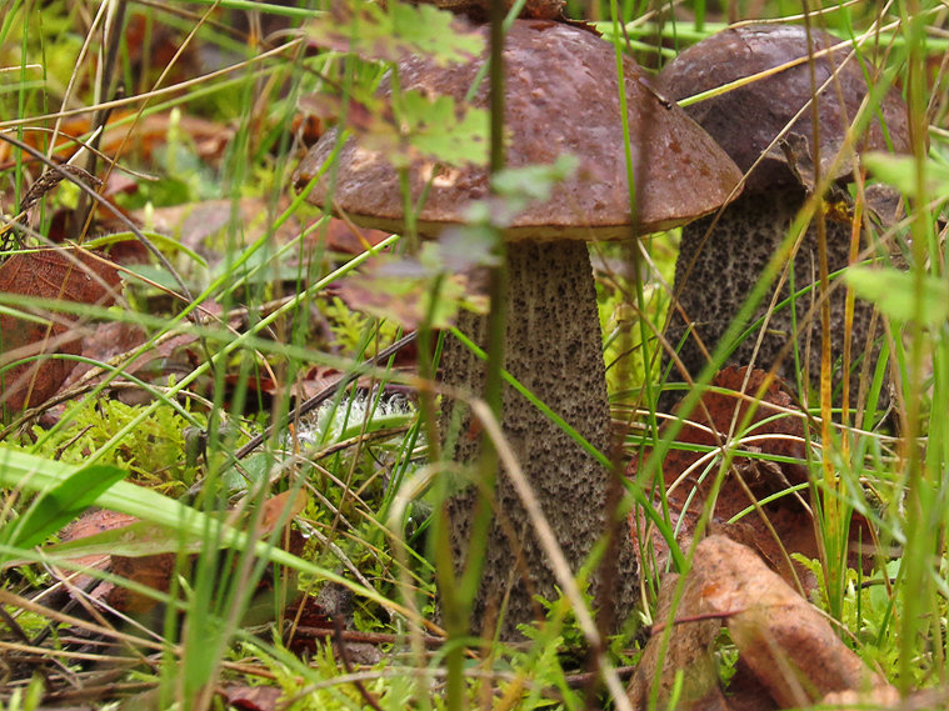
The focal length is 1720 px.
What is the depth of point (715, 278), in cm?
46.8
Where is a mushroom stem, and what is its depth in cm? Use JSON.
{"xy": [534, 436], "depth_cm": 36.8}
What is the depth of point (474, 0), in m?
0.348
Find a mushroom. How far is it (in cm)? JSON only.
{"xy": [544, 271], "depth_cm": 35.9}
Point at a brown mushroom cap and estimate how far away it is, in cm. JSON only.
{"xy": [542, 136], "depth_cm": 32.5}
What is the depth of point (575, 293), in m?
0.366
